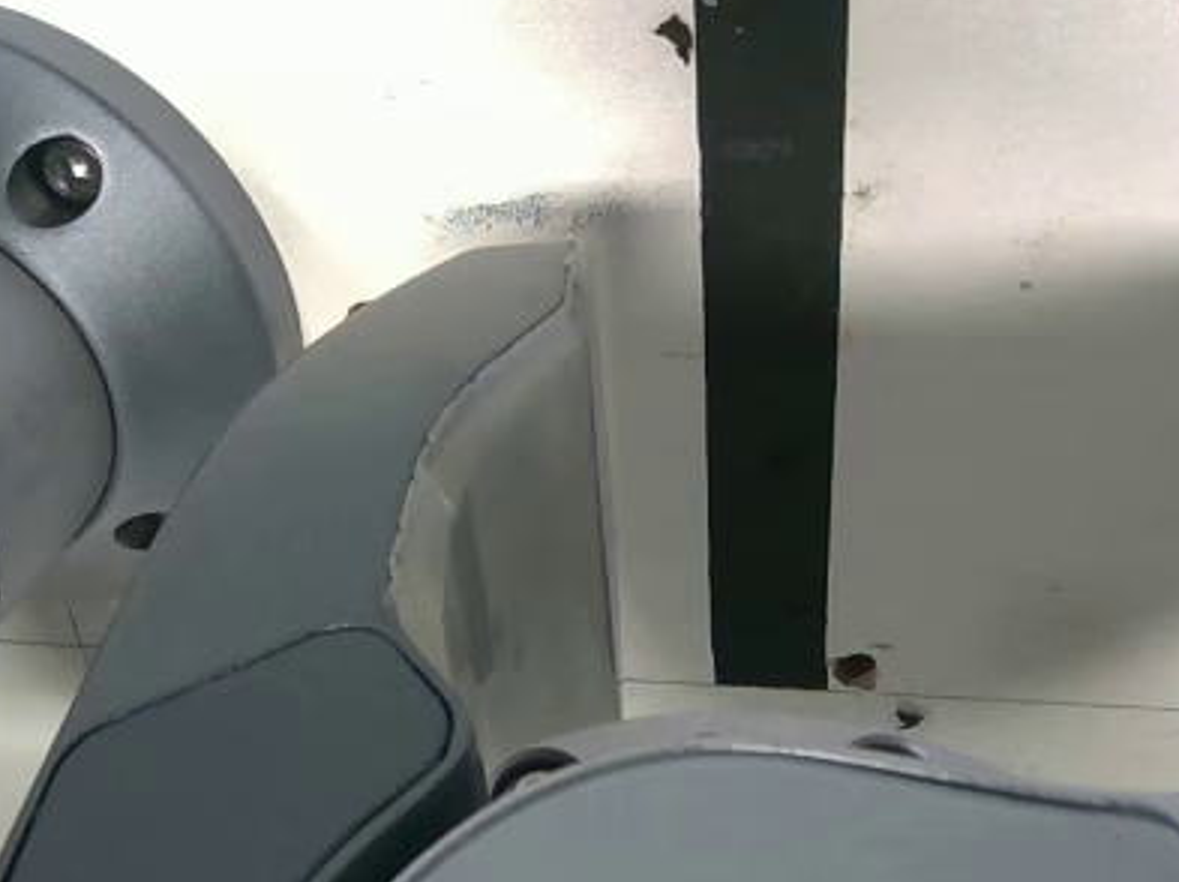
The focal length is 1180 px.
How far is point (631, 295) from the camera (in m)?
0.177
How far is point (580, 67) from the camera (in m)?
0.161
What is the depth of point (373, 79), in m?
0.166
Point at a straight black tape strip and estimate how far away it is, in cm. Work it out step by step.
Location: (769, 214)
Edge pixels: (699, 221), (840, 225)
Size in the image = sqrt((840 - 699)**2 + (225 - 221)**2) = 141 px
Actual size ~ 2.0 cm
Distance from the camera = focal length * actual size / size in the image = 1180 * 2.0 / 141 = 16.7 cm
